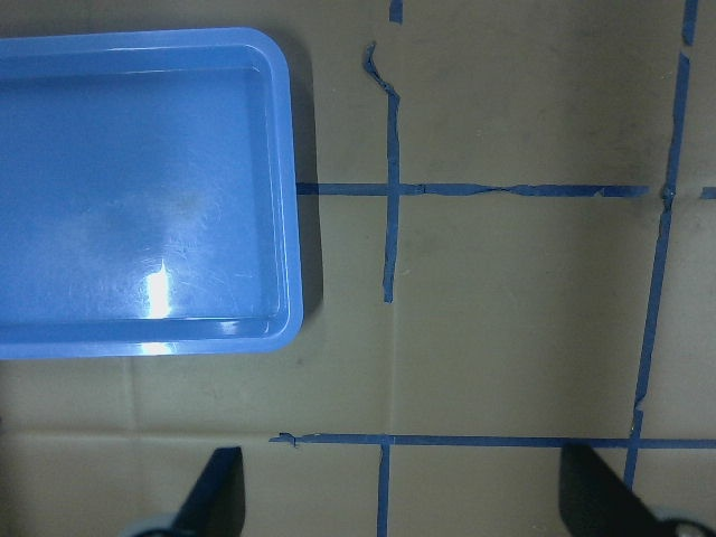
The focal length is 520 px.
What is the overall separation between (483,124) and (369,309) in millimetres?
188

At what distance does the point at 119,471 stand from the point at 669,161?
589 millimetres

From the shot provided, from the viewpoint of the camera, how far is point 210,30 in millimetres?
396

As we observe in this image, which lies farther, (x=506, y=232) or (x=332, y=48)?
(x=506, y=232)

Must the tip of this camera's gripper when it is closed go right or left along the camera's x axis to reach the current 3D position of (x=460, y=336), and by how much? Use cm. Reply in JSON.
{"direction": "right", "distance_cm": 8.0}

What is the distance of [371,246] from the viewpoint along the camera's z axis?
0.462 metres

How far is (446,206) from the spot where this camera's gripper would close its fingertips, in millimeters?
320

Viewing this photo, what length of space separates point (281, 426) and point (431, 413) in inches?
5.70

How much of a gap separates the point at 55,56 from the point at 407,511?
0.513 meters

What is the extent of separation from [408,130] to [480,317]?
0.178m

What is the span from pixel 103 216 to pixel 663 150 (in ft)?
1.601

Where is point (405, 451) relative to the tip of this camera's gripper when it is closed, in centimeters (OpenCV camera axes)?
(3.2, 12.0, 34.5)

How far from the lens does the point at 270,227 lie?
45.9 centimetres

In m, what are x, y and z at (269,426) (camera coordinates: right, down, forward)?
(-0.088, 0.153, 0.504)

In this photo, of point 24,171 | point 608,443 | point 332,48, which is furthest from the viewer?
point 608,443

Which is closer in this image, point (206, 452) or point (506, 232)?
point (506, 232)

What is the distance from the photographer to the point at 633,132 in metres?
0.436

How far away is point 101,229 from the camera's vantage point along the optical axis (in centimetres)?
46.4

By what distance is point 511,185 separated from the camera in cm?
44.8

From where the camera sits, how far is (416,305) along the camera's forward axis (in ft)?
1.552

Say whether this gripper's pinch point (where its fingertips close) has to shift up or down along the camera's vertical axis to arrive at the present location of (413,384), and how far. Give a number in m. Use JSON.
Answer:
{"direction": "down", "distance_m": 0.051}

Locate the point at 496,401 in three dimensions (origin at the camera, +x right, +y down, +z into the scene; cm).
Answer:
(12.8, 12.5, 49.2)

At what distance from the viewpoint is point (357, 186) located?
451mm

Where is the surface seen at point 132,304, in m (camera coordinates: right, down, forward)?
(-0.210, 0.033, 0.479)

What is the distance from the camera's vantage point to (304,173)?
450 mm

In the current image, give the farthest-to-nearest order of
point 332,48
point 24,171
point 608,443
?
1. point 608,443
2. point 24,171
3. point 332,48

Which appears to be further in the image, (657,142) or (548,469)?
(548,469)
